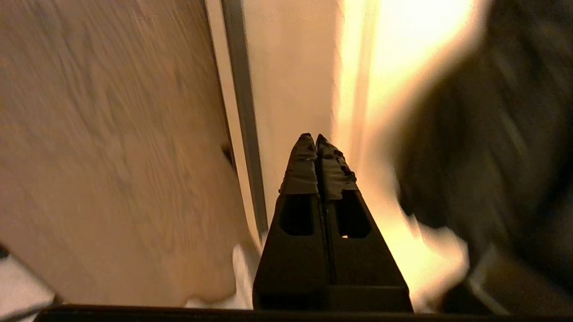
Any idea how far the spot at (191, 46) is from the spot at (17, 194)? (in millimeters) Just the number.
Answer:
393
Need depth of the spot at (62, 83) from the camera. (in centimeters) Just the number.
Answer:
43.9
